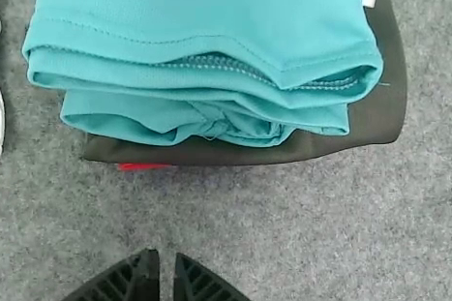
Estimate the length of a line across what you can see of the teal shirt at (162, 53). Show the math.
Actual size ≈ 14.3 cm
Edges: (24, 53), (378, 53)
Size in pixels = 378 − 24 = 354 px
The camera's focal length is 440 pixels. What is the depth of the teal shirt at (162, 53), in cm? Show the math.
Distance from the camera = focal length × actual size / size in pixels = 440 × 14.3 / 354 = 17.8 cm
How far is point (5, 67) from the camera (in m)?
0.222
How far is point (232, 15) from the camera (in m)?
0.182
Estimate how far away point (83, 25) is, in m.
0.175
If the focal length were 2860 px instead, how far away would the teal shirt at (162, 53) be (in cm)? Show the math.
Distance from the camera = focal length × actual size / size in pixels = 2860 × 14.3 / 354 = 115.5 cm
